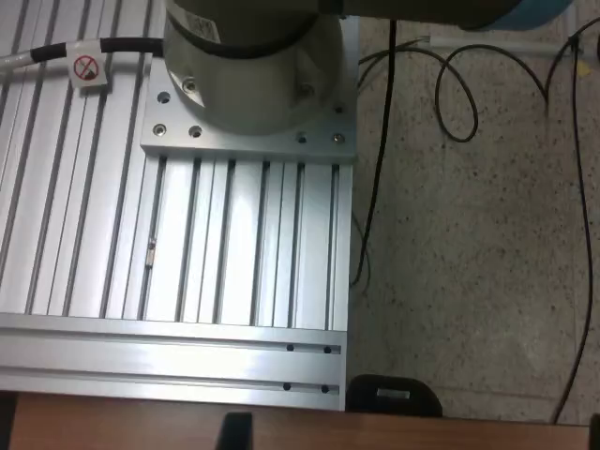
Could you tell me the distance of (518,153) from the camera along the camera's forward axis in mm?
1354

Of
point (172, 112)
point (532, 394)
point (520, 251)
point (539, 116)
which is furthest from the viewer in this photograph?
point (539, 116)

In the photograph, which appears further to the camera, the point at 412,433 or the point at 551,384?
the point at 551,384

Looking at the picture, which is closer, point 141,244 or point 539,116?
point 141,244

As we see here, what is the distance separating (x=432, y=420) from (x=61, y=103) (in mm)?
424

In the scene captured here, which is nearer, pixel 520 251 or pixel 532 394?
pixel 532 394

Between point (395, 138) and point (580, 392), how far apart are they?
26.82 inches

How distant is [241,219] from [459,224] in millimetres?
922

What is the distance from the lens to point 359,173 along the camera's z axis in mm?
1360

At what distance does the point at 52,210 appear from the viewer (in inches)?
19.29

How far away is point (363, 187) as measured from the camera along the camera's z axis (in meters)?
1.345

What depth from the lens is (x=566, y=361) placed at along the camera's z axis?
121.9cm

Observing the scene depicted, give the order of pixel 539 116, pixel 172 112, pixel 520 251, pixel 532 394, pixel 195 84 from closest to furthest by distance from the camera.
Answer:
pixel 195 84 → pixel 172 112 → pixel 532 394 → pixel 520 251 → pixel 539 116

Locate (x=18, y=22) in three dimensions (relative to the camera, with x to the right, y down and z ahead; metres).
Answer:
(-0.263, -0.192, 0.542)

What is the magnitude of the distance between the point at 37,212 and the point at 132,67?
15.5 centimetres

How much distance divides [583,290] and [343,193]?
97.9 cm

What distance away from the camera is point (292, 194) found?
0.492 m

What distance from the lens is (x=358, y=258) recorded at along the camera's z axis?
4.246ft

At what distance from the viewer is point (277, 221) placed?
486 mm

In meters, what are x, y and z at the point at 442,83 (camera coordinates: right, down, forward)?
(0.352, -0.350, 1.410)

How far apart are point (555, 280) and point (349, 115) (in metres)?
0.956

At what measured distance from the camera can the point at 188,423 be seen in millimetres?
487

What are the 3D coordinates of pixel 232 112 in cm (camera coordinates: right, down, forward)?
(-5.3, -9.1, 46.0)
